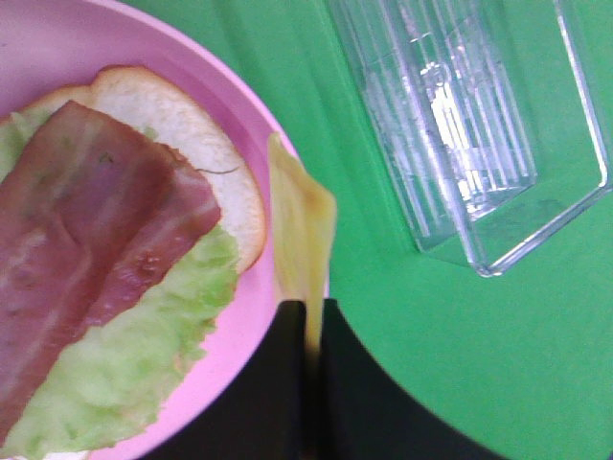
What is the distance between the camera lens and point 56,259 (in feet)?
0.505

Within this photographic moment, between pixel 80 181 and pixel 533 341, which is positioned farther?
pixel 533 341

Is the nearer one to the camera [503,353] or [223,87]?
[223,87]

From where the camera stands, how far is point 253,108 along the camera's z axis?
0.194 m

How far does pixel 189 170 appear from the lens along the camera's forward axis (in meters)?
0.181

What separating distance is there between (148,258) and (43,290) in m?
0.035

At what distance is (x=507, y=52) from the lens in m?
0.320

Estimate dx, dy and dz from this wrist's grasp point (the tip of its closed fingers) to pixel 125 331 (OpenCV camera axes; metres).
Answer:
(-0.063, 0.012, 0.048)

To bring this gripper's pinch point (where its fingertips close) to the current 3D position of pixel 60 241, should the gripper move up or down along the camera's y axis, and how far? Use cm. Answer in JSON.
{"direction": "up", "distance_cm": 2.1}

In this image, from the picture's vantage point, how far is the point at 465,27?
30.1cm

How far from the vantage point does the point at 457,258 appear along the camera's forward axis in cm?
27.9

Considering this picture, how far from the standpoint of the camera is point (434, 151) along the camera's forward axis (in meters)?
0.226

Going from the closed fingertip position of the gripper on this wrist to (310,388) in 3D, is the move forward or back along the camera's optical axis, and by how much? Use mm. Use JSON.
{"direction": "back", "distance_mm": 23}

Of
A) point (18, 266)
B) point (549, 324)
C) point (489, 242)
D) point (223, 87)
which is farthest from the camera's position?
point (549, 324)

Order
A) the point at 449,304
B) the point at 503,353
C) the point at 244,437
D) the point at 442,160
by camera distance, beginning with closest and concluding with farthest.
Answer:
the point at 244,437 < the point at 442,160 < the point at 449,304 < the point at 503,353

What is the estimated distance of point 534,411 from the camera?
0.332 metres

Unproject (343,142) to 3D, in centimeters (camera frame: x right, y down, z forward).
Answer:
(2.1, -3.6, 25.4)

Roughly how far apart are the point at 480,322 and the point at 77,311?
0.242m

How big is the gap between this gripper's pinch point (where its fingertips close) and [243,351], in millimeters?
100

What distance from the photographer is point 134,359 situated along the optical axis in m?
0.170

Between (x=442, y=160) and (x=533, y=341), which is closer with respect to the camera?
(x=442, y=160)

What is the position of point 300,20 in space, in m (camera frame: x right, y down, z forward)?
(-0.002, -0.096, 0.242)

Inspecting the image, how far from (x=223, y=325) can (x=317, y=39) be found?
151 mm

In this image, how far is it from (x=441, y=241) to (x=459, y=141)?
6.5cm

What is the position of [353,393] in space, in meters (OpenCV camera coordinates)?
(0.008, 0.030, 0.076)

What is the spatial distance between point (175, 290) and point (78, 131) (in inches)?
2.59
